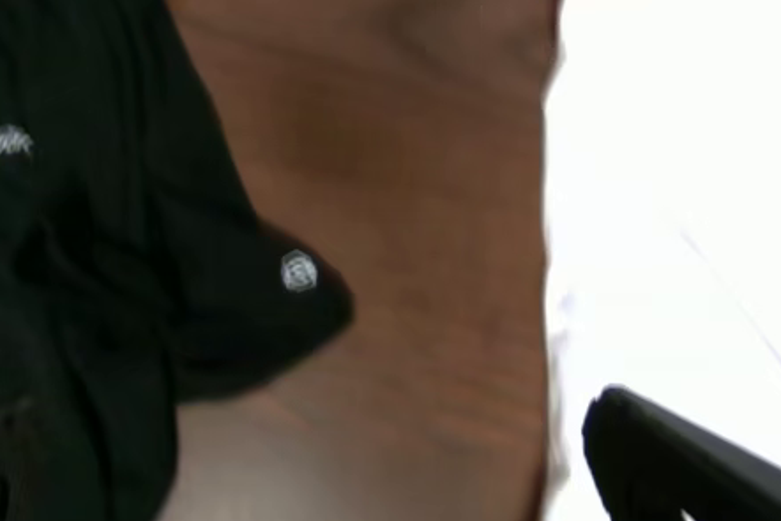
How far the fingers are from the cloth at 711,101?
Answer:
About 0.382 m.
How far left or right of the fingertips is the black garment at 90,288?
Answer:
0.115 m left.
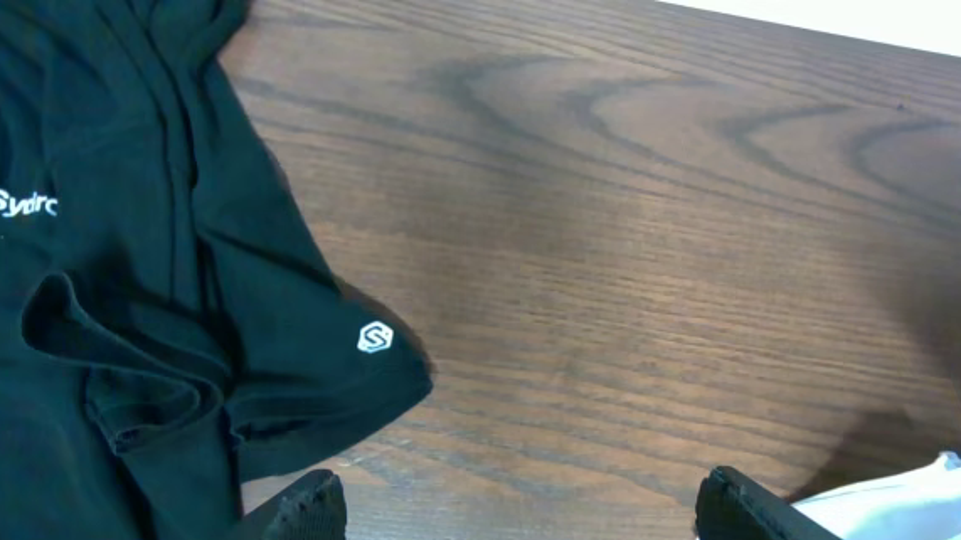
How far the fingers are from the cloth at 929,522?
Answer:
About 0.332 m.
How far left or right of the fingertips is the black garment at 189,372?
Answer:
0.157 m left.
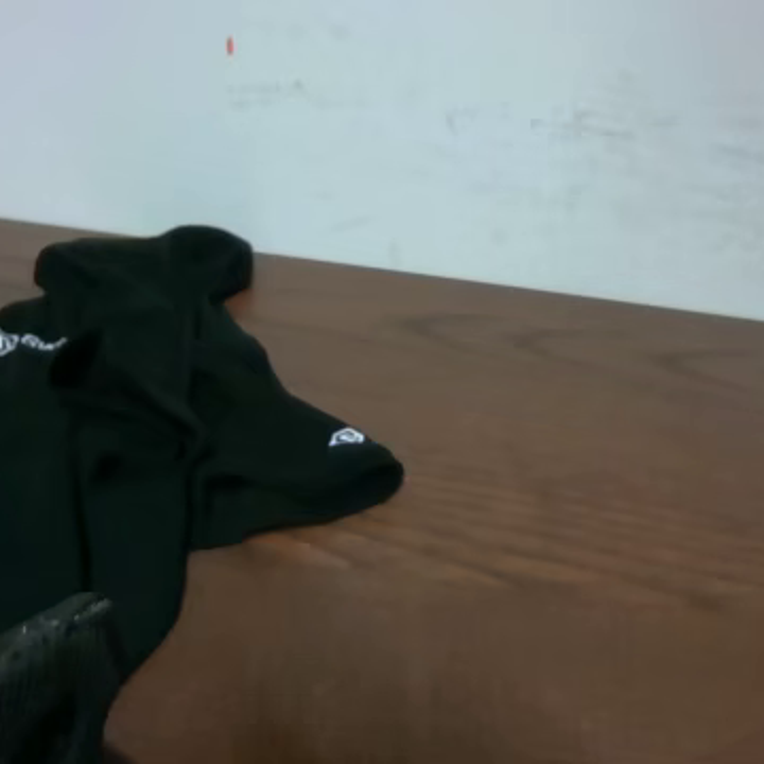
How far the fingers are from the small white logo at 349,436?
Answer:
About 0.285 m.
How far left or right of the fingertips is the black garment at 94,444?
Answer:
0.164 m left.
